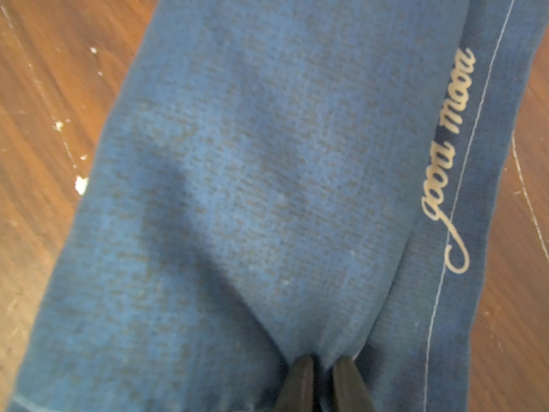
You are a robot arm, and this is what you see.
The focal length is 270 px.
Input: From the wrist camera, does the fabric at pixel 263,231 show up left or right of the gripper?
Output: Left
